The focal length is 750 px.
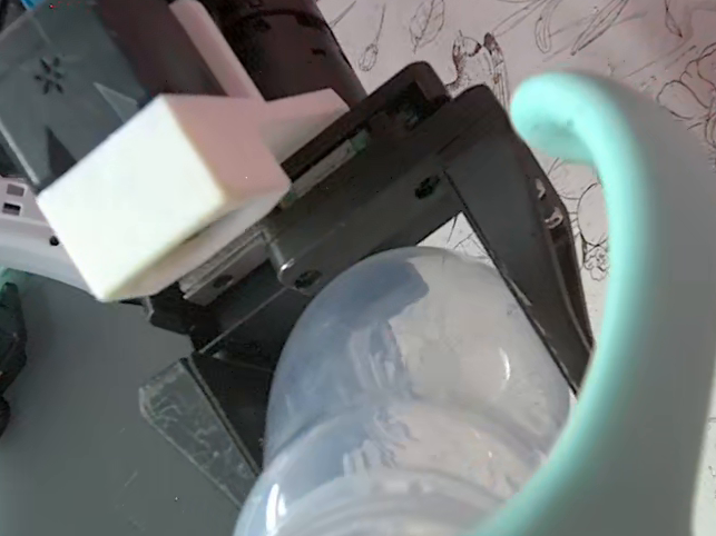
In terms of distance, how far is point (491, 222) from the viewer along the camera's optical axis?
0.18 m

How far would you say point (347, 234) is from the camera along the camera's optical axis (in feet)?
0.62

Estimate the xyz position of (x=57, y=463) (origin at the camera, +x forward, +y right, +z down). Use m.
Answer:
(0.742, -0.273, 0.166)

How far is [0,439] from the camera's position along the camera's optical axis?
82.4cm

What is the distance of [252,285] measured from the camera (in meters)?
0.20

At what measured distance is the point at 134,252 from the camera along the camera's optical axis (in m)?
0.13

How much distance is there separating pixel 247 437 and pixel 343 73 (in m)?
0.10

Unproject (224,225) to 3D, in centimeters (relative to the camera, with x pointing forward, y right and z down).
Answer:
(13.1, -2.2, -0.7)

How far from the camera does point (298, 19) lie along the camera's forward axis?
9.13 inches

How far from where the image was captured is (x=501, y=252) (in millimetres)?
178

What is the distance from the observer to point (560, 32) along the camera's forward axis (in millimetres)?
482

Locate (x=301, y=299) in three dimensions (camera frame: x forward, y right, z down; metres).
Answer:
(0.198, -0.014, 0.007)

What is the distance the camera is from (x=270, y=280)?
7.85 inches
